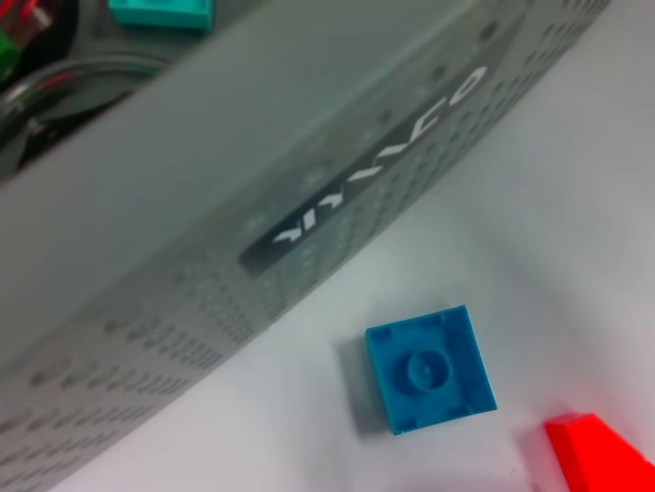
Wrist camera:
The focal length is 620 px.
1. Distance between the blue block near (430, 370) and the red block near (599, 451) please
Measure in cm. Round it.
5cm
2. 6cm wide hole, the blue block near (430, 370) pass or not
yes
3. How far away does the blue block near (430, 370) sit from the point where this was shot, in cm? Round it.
19cm
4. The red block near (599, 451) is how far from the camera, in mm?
177mm
